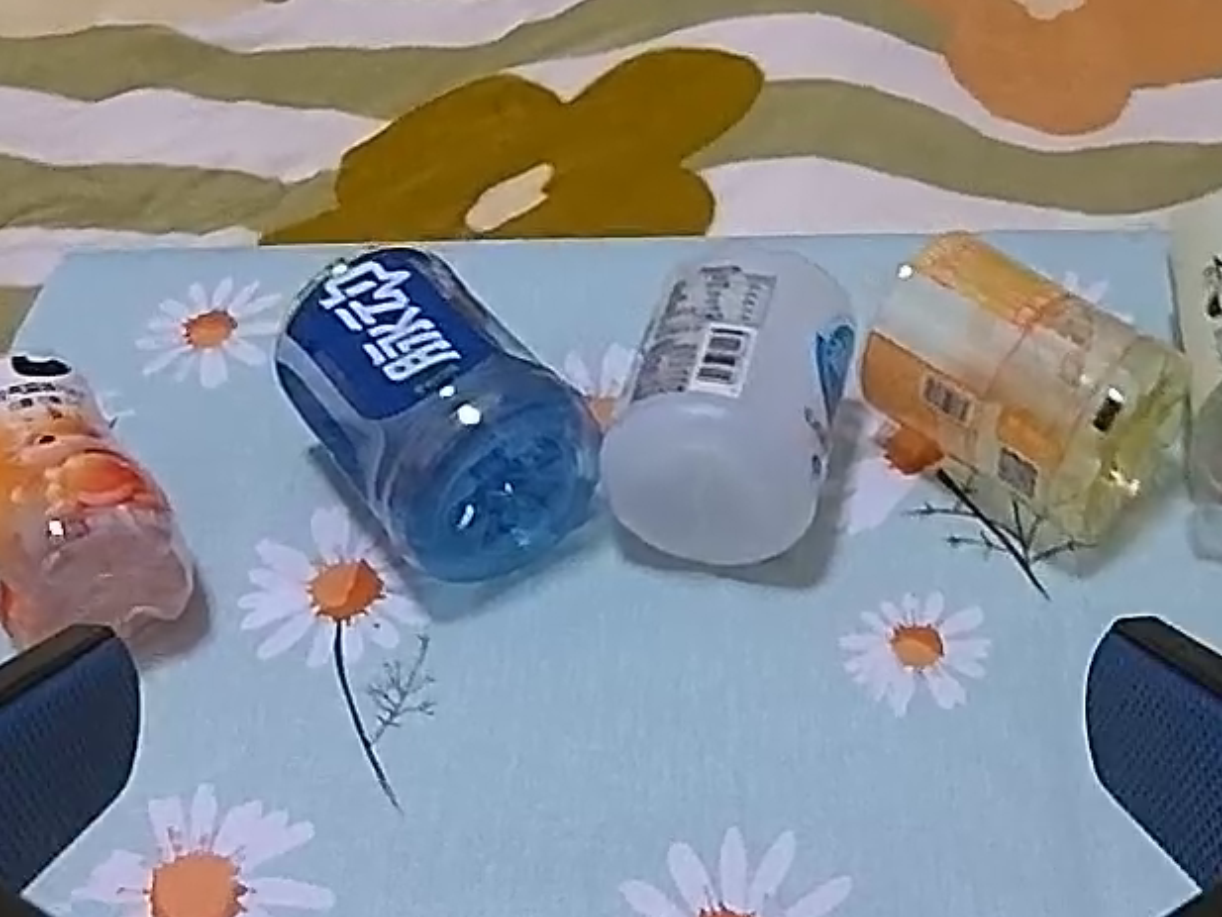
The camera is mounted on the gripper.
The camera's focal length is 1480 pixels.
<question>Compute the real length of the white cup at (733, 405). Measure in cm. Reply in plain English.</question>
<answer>It measures roughly 8.8 cm.</answer>
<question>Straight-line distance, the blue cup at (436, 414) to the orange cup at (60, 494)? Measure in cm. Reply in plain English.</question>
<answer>Just about 10.3 cm.</answer>
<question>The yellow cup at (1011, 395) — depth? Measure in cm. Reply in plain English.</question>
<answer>That's 38.5 cm.</answer>
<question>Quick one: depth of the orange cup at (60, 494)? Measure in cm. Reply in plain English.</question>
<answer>It's roughly 36.9 cm from the lens.</answer>
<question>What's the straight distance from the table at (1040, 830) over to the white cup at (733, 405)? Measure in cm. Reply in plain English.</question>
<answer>Just about 13.5 cm.</answer>
